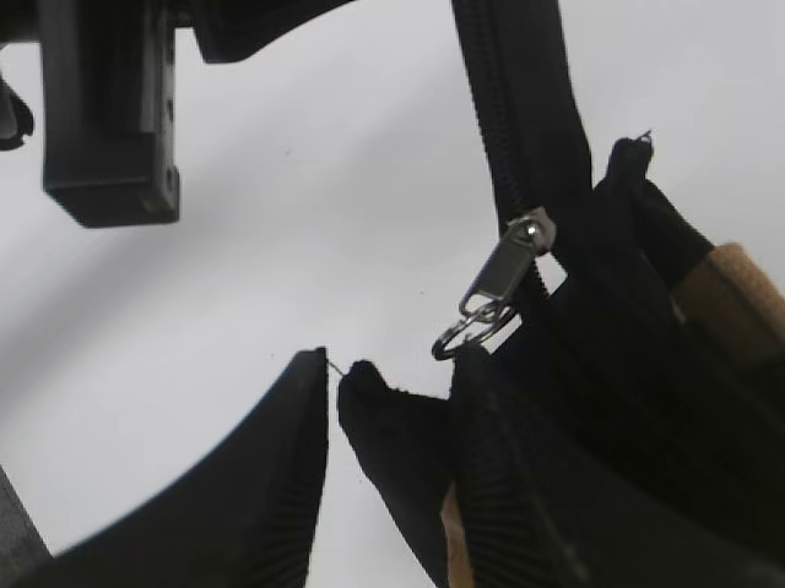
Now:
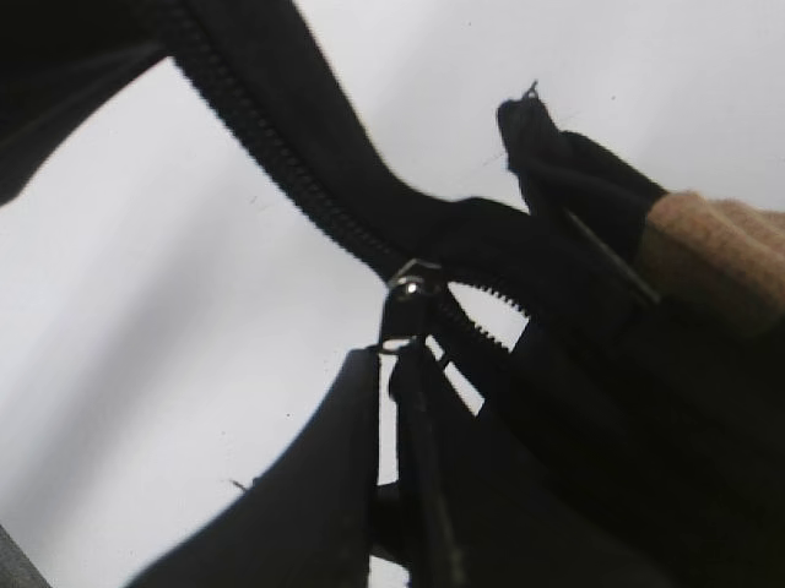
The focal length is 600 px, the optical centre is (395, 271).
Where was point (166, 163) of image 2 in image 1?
[209, 93]
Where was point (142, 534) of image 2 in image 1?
[99, 428]
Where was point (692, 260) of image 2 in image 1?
[730, 294]
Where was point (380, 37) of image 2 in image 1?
[446, 44]
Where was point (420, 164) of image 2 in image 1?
[453, 167]
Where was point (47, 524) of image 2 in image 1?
[0, 397]
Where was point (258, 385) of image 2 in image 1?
[249, 320]
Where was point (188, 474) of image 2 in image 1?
[159, 384]
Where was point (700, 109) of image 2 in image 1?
[706, 194]
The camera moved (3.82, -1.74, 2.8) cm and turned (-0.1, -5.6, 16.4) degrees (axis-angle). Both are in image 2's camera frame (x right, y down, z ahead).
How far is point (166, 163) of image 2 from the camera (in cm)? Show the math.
Same point in image 1: (209, 93)
Lens distortion: small
With the camera's turn undone = (209, 93) rotated by (0.1, 5.6, -16.4) degrees = (230, 147)
Parallax in x = 230 - 166 = 64 px
Pixels from centre = 230 - 395 = -165 px
Depth = (focal length * move right - pixels from centre * move ahead) / parallax = (600 * 3.82 - (-165) * 2.8) / 64 = (2292 - (-462)) / 64 = 2754 / 64 = 43.0 cm
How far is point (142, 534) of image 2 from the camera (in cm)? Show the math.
Same point in image 1: (99, 428)
Lens distortion: small
With the camera's turn undone = (99, 428) rotated by (0.1, 5.6, -16.4) degrees = (221, 487)
Parallax in x = 221 - 142 = 79 px
Pixels from centre = 221 - 395 = -174 px
Depth = (focal length * move right - pixels from centre * move ahead) / parallax = (600 * 3.82 - (-174) * 2.8) / 79 = (2292 - (-487.2)) / 79 = 2779.2 / 79 = 35.2 cm
